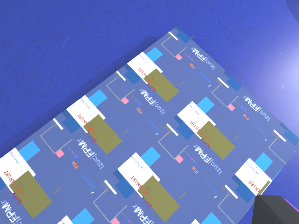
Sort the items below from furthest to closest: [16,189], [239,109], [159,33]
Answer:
[159,33], [239,109], [16,189]

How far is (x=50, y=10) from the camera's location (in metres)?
0.23

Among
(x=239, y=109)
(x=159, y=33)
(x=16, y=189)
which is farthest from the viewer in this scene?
(x=159, y=33)

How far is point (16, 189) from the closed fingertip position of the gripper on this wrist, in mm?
131

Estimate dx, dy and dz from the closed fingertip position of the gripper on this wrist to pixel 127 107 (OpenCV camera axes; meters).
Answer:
(-0.009, -0.038, 0.116)

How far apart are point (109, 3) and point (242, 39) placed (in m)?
0.16

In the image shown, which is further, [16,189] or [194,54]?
[194,54]

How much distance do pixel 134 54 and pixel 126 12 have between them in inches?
2.21

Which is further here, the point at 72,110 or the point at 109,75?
the point at 109,75

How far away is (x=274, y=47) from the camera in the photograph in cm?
23.7

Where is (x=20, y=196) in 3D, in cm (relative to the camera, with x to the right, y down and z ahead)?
(-10.0, 6.5, 15.8)

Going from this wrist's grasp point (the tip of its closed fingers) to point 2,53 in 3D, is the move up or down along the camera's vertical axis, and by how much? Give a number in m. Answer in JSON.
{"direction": "up", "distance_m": 0.094}

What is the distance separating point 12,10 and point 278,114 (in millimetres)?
307

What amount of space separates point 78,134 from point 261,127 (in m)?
0.17

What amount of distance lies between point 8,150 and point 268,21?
312mm

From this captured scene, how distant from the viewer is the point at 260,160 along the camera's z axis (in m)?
0.18

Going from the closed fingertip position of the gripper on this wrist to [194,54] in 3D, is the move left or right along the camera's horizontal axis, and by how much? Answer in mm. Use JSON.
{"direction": "right", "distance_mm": 57}

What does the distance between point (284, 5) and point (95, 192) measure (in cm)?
30.5

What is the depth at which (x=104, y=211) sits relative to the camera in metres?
0.16

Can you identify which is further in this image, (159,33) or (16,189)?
(159,33)

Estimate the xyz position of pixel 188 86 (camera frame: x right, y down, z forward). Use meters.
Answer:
(0.038, -0.025, 0.197)

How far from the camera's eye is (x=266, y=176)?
177 mm

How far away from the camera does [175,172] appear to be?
0.17 m

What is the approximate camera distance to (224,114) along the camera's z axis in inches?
7.53

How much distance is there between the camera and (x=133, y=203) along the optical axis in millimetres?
163

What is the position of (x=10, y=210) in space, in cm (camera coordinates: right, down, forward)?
(-10.6, 7.5, 15.5)

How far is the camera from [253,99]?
19.8 centimetres
